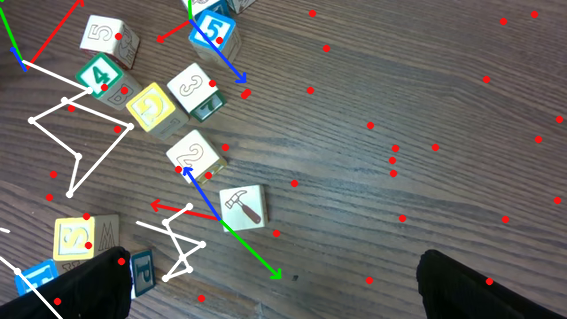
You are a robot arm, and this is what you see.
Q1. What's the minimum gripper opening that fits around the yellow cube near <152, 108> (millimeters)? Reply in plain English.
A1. Roughly 40 mm.

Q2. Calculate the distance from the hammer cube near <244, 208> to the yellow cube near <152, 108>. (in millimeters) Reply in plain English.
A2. Roughly 105 mm.

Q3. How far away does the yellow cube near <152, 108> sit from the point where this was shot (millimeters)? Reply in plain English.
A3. It's roughly 222 mm from the lens.

